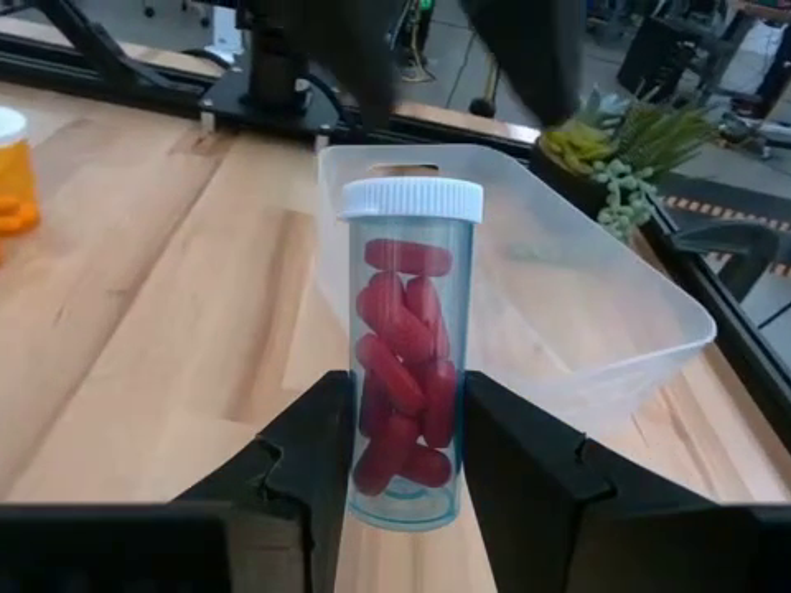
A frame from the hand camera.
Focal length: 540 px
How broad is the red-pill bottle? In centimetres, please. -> 2.1
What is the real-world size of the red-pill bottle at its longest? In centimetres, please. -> 6.4
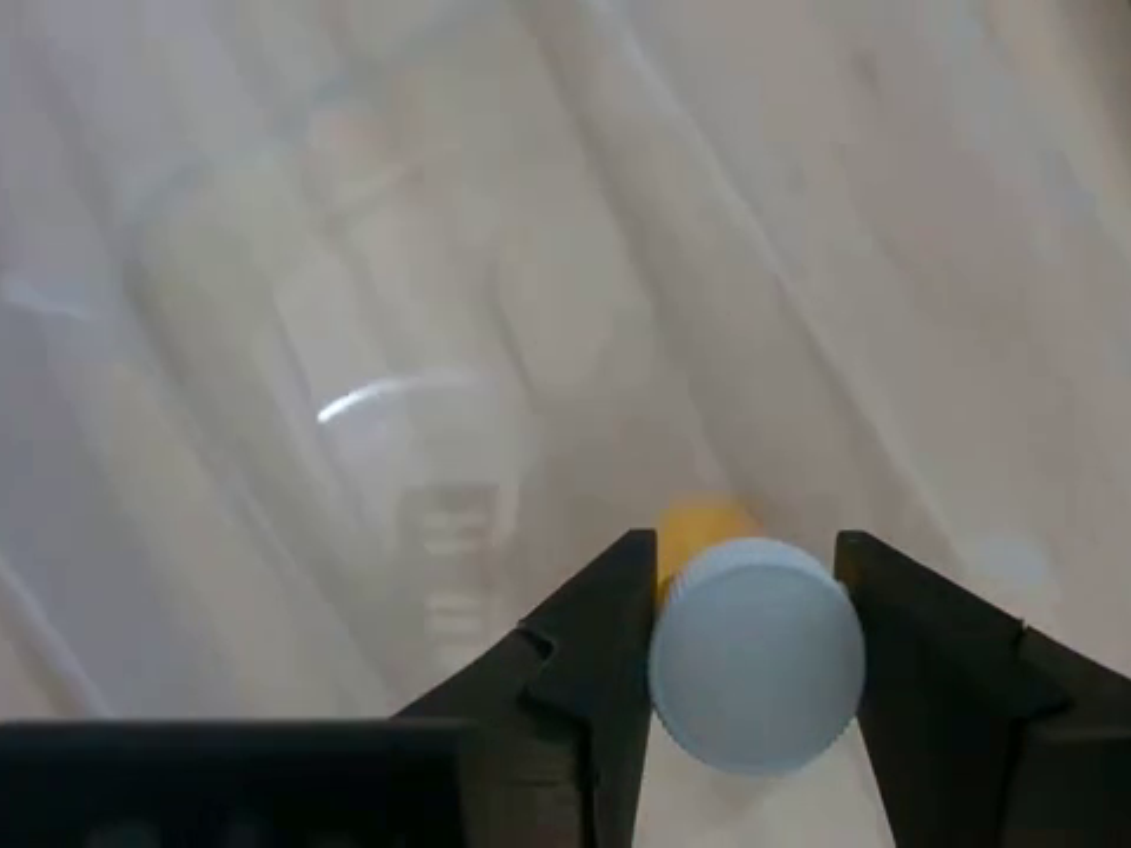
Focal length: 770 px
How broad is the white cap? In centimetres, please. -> 2.4
